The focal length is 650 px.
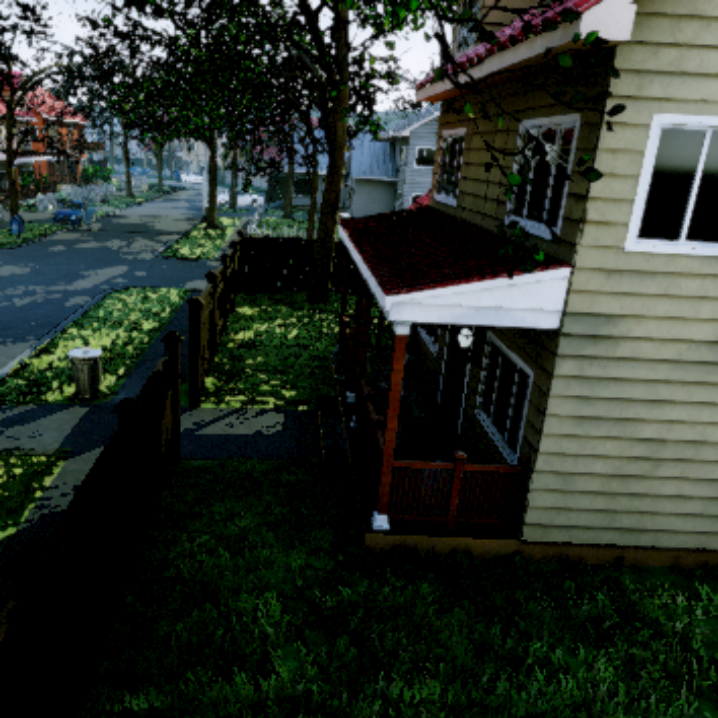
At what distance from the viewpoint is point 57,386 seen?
13317 mm

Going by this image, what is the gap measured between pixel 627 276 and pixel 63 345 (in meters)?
13.8

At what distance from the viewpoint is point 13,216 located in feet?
102

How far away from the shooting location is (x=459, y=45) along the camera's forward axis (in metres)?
13.3

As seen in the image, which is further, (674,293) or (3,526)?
(3,526)

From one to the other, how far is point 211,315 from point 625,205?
10022 millimetres

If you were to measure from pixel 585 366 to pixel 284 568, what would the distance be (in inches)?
171

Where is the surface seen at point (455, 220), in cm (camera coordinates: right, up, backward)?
(168, 251, -1219)

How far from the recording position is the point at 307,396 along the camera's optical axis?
13.5 meters

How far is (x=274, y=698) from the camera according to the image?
5978 mm

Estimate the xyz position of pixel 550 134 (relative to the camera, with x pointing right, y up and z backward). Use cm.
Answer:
(233, 278, -850)

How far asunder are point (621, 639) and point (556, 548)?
58.0 inches

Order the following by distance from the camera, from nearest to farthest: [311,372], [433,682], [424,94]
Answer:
[433,682], [424,94], [311,372]

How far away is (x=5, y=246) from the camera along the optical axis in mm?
30247

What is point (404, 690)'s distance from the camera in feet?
20.1

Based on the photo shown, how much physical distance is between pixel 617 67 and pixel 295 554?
647 cm

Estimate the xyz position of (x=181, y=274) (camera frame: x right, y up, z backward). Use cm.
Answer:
(-753, 348, -2662)

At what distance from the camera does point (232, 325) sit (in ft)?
60.6

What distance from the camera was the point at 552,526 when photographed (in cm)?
852

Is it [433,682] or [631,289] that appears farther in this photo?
[631,289]

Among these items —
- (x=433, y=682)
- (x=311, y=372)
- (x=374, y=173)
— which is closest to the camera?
(x=433, y=682)

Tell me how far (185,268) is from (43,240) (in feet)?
34.5
